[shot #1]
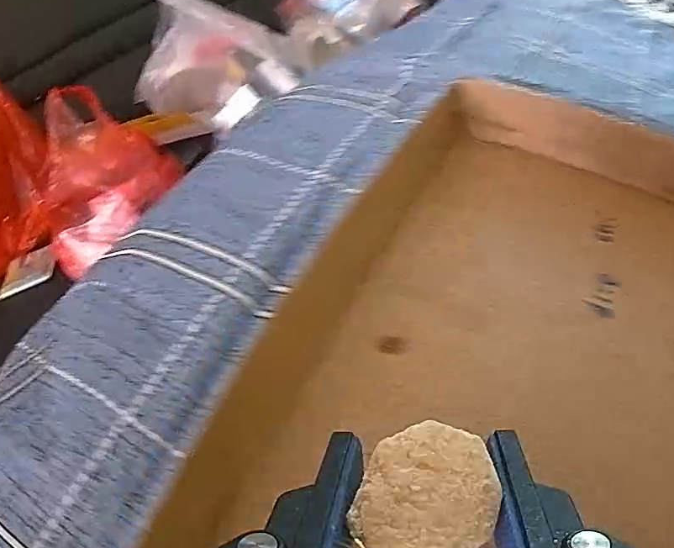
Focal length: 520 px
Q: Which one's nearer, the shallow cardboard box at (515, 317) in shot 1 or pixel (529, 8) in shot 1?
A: The shallow cardboard box at (515, 317) in shot 1.
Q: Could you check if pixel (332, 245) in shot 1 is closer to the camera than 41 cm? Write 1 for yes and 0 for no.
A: 1
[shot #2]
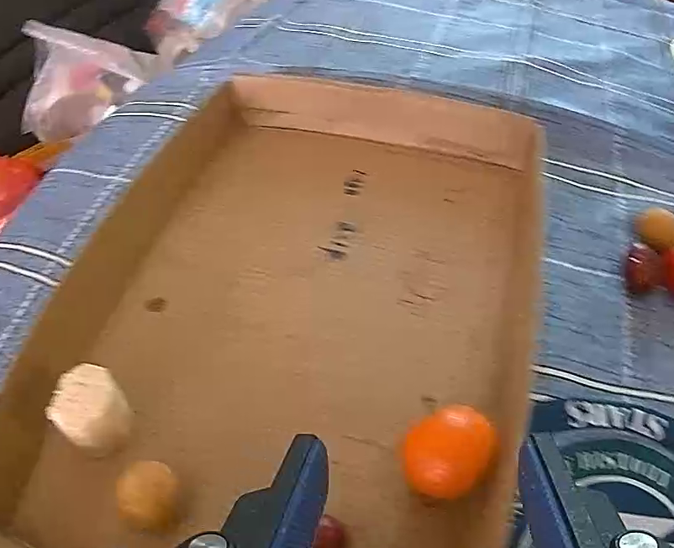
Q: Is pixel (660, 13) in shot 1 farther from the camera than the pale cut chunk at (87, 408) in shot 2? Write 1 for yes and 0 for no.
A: 1
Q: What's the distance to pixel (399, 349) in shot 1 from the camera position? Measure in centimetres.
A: 20.8 cm.
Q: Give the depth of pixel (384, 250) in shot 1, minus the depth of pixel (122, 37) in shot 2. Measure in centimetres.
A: -72.6 cm.
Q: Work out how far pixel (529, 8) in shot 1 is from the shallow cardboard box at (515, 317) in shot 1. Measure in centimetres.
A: 35.3 cm.
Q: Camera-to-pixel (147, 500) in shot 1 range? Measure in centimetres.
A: 17.2 cm.
